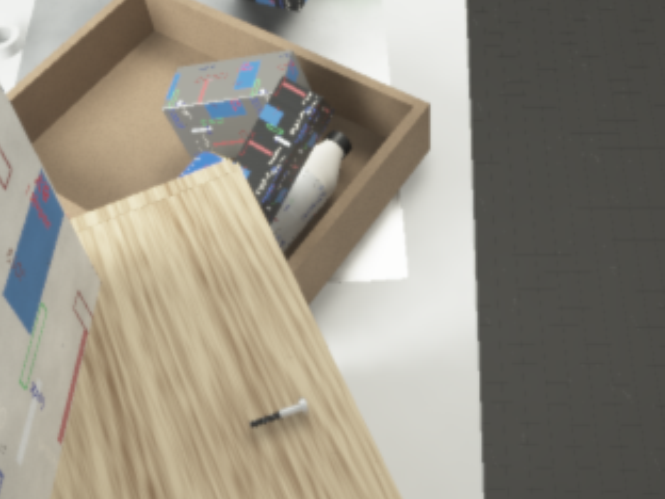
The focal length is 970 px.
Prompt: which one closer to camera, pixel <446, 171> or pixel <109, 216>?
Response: pixel <109, 216>

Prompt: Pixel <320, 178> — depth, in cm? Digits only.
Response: 96.9

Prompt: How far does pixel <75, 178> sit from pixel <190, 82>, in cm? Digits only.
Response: 17.7

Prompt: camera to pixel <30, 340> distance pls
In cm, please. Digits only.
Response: 48.6

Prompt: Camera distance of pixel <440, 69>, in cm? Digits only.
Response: 110.8

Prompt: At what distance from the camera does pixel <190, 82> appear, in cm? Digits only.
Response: 99.1

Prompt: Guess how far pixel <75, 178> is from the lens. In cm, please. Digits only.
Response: 105.7

